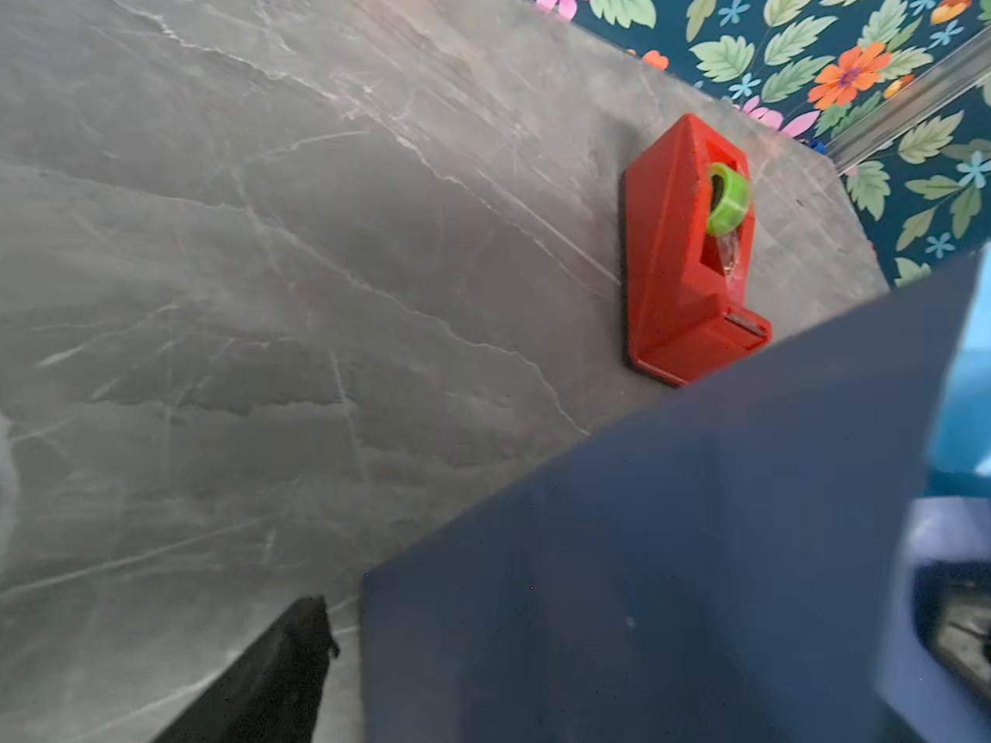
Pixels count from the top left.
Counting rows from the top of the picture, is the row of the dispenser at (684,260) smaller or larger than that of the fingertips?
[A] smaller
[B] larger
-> A
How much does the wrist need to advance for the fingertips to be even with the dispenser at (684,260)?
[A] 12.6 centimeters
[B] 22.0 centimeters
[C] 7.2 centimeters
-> B
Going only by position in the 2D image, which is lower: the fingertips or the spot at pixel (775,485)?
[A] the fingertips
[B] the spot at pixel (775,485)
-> A
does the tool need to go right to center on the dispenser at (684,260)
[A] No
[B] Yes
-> B
